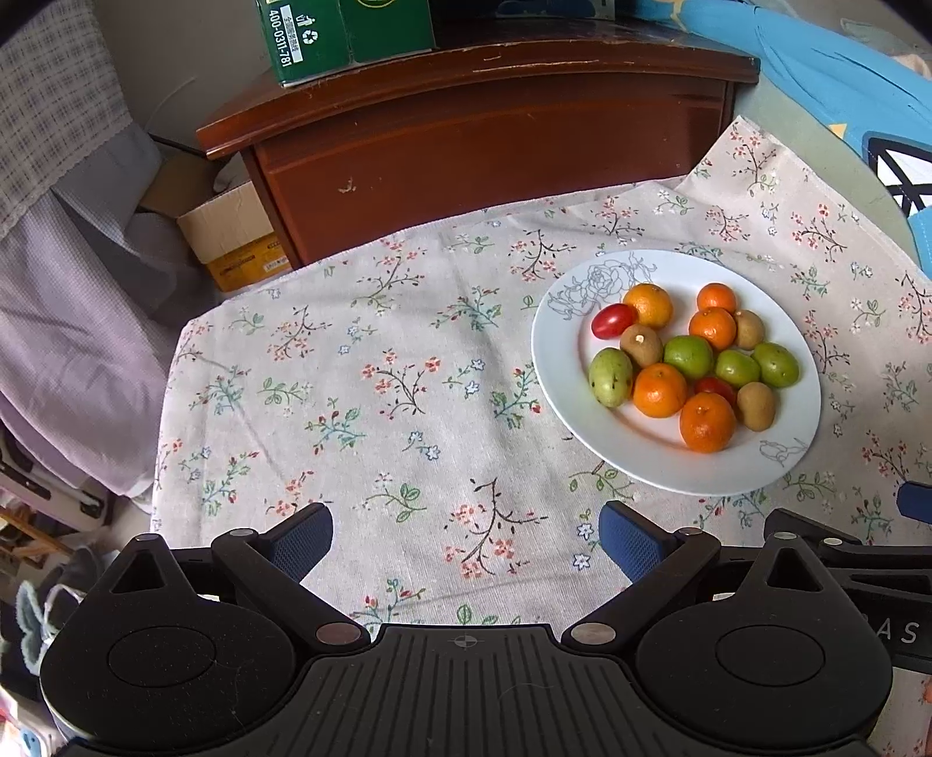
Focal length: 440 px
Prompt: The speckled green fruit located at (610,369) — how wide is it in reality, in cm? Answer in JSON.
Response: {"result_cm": 2.5}

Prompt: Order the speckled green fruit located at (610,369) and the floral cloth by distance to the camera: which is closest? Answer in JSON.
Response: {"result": "speckled green fruit"}

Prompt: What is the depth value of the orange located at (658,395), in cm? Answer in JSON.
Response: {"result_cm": 22.0}

